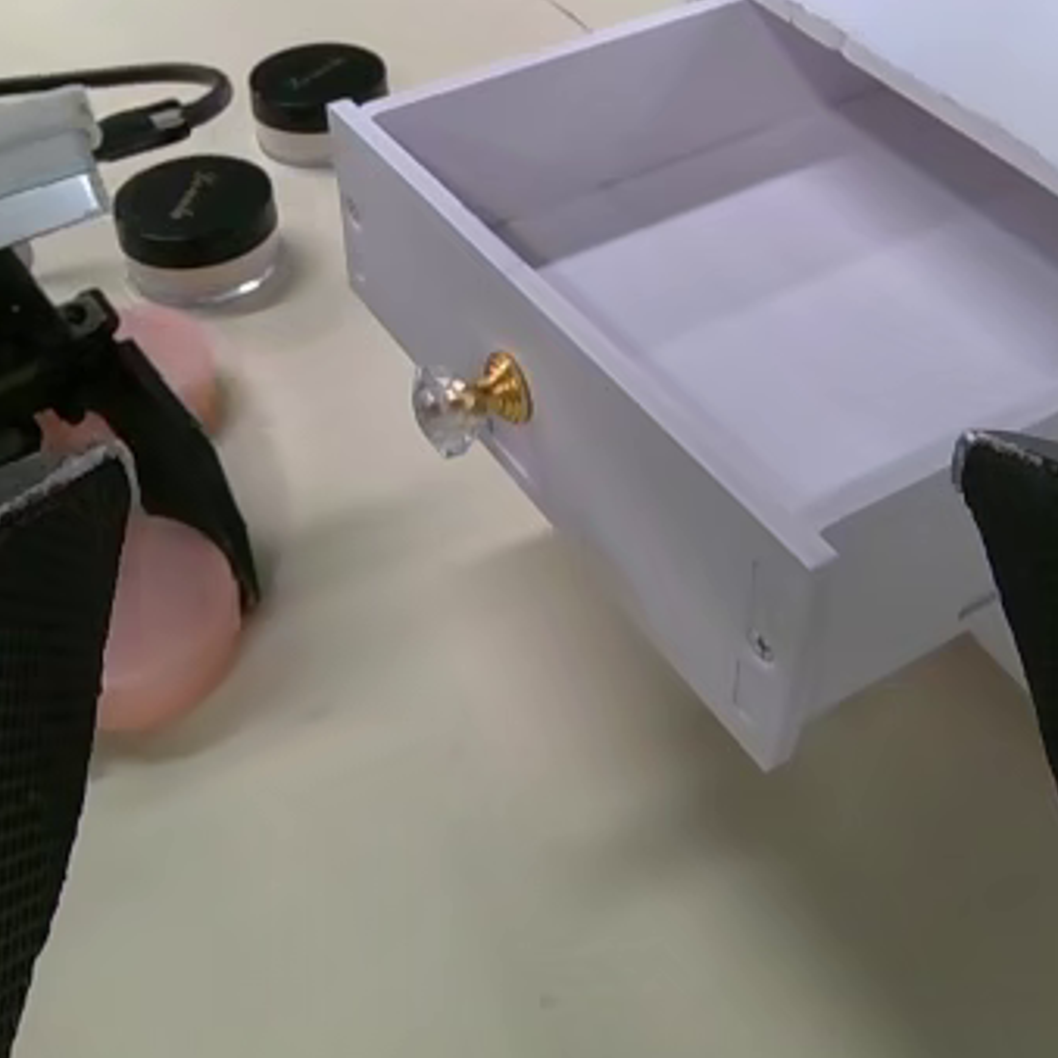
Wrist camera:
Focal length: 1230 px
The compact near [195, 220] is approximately 0.049 m in width.
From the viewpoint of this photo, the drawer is 0.259 m away.
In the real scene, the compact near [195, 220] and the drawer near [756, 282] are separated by 0.194 m, point to point.
